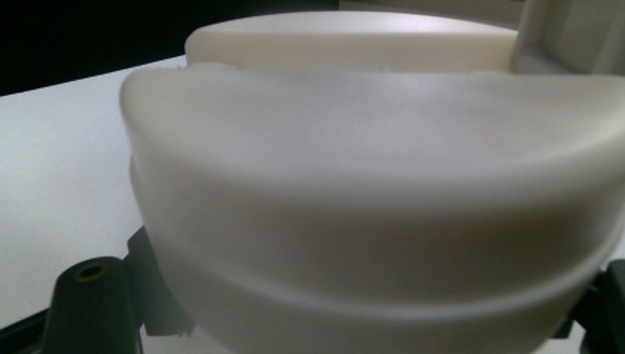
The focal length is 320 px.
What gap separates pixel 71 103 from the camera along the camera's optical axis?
0.31 meters

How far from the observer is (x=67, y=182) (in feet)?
0.69

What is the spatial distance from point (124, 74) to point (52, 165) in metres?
0.20

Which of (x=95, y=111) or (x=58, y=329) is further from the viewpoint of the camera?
(x=95, y=111)

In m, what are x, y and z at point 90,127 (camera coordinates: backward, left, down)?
(-0.273, 0.190, -0.042)

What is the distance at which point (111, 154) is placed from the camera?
240mm

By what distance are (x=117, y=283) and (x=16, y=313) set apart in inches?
4.99

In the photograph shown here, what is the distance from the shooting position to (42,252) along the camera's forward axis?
16.3 centimetres

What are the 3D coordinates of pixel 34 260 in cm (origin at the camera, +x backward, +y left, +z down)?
(-15.9, 13.9, 4.2)

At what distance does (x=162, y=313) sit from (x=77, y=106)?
1.063ft

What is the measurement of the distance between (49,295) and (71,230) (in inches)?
1.67

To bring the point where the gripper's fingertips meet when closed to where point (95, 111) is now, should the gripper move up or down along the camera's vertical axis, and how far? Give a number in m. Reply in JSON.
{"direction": "up", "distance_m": 0.068}

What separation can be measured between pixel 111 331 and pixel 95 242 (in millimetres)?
148

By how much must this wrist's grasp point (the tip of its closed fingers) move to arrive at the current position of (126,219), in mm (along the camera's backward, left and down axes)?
(-72, 116, 18)

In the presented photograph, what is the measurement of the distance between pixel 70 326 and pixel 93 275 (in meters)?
0.01

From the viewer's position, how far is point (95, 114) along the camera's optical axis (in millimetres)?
293

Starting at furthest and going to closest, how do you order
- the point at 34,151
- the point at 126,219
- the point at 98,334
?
the point at 34,151
the point at 126,219
the point at 98,334

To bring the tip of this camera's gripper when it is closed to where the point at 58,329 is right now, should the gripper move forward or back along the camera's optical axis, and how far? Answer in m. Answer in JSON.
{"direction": "back", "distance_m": 0.064}

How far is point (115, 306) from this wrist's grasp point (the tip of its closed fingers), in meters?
0.07

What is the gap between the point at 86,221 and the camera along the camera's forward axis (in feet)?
0.60

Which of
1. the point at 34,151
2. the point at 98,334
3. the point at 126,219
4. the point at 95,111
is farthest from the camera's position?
the point at 95,111

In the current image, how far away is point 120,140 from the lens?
256 millimetres

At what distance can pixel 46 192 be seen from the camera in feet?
0.66

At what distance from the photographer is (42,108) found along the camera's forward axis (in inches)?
11.88

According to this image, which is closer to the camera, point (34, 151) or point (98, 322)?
point (98, 322)

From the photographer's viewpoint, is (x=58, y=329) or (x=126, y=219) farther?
(x=126, y=219)

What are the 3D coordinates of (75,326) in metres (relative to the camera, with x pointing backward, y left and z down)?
(-0.049, 0.036, 0.023)
